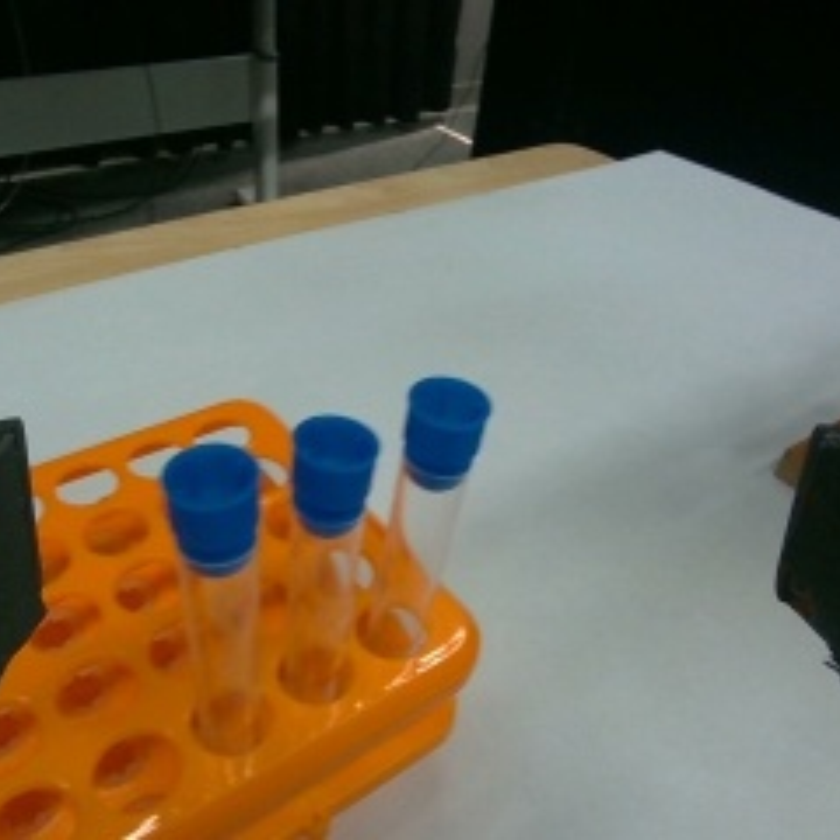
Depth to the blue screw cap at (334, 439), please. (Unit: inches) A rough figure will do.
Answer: 6 inches
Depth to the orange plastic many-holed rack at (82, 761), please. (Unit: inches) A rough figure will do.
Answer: 6 inches
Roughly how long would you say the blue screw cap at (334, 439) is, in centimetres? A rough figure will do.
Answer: 2 centimetres
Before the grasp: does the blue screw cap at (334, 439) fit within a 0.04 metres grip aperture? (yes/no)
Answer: Yes
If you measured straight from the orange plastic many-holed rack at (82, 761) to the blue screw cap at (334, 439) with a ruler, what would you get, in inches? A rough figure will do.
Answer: 3 inches
